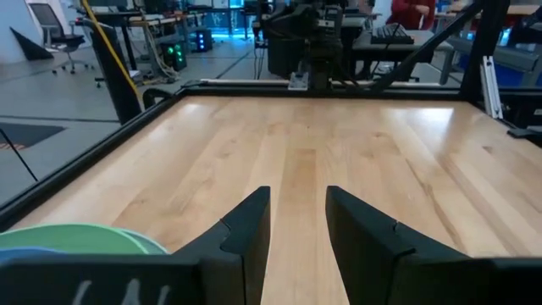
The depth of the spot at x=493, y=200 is 33.5 cm.
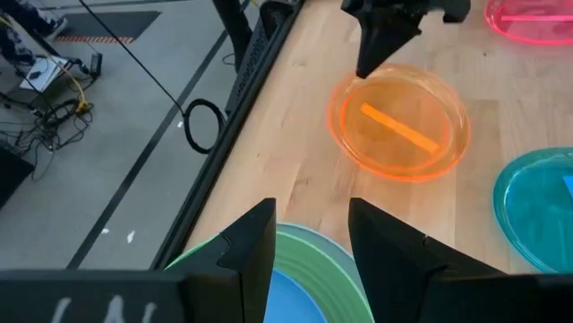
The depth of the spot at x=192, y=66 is 216.4 cm.
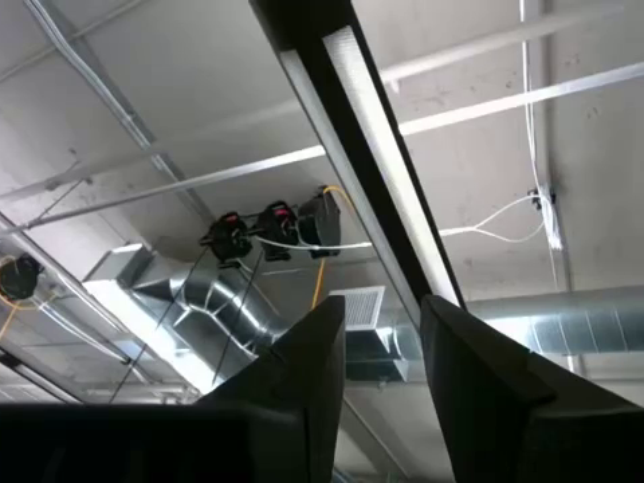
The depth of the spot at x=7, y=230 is 180.7 cm.
